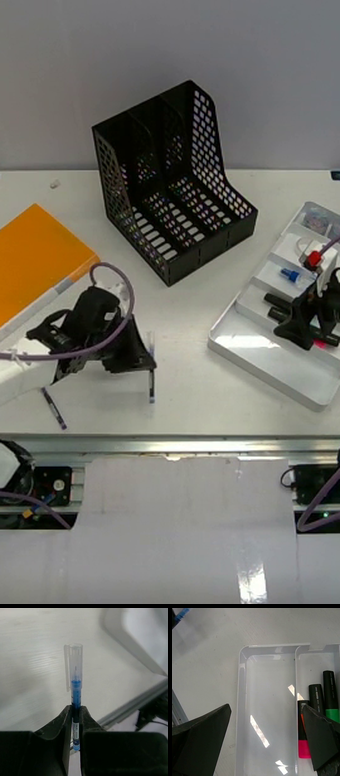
how far from the tray at (241, 694) are the gripper tips right now
(Unit: millimeters) Roughly is fine. Return JSON.
Answer: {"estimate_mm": 134}
